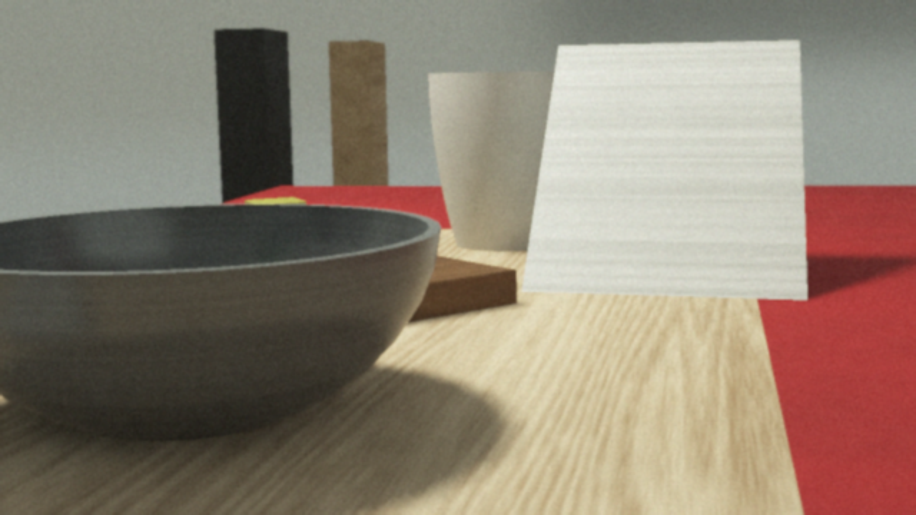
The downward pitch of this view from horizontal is 9°.
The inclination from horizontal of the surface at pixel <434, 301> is 90°.
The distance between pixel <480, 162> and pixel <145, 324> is 0.320 m.
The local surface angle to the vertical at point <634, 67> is 46°.
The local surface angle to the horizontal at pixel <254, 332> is 68°.
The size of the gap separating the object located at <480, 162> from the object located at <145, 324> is 0.197 m.
